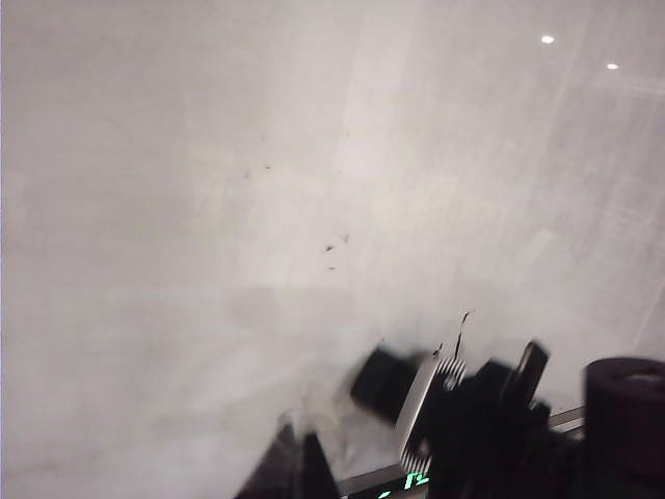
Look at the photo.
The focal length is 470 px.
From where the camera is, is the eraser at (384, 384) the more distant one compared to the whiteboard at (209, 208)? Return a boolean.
true
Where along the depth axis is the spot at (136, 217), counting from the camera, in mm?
The spot at (136, 217) sits about 241 millimetres away.
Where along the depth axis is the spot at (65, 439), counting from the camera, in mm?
I'd estimate 270 millimetres.
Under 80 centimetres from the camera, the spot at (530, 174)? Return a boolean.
true
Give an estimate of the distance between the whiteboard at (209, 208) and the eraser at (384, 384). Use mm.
About 197 millimetres.
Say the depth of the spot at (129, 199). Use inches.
The spot at (129, 199) sits about 9.3 inches away.
